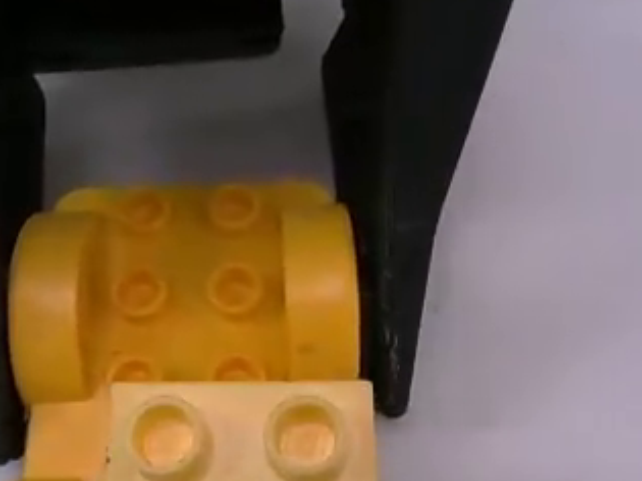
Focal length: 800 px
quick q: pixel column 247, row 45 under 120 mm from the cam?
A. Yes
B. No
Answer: B. No
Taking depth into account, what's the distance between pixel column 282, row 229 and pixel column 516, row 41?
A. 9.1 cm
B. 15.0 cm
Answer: A. 9.1 cm
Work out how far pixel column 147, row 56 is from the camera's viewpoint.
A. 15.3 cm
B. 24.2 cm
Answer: A. 15.3 cm
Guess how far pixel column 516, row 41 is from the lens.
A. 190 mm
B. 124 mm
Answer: A. 190 mm
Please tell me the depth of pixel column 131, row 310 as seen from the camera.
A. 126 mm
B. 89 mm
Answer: A. 126 mm
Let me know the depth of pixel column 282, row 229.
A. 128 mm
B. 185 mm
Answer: A. 128 mm
